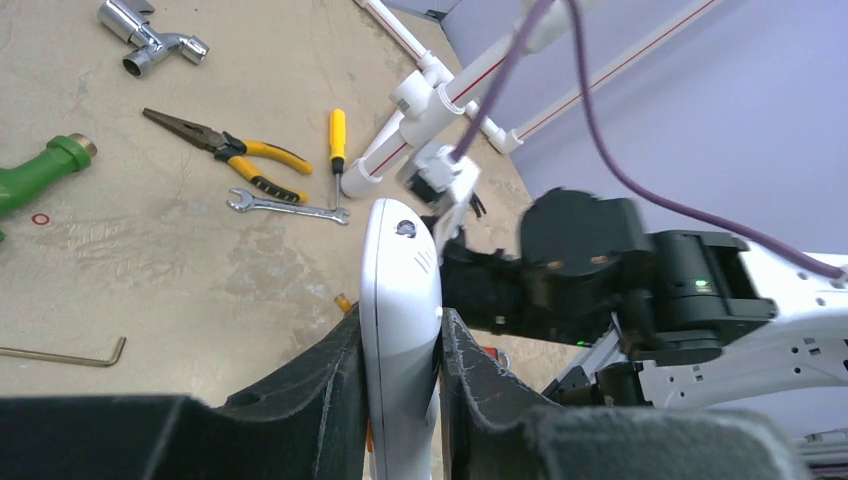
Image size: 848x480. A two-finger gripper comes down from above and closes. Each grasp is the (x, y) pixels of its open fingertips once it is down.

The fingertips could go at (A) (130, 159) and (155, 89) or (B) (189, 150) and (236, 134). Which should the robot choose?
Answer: B

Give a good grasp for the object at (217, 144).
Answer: [[239, 196], [252, 132]]

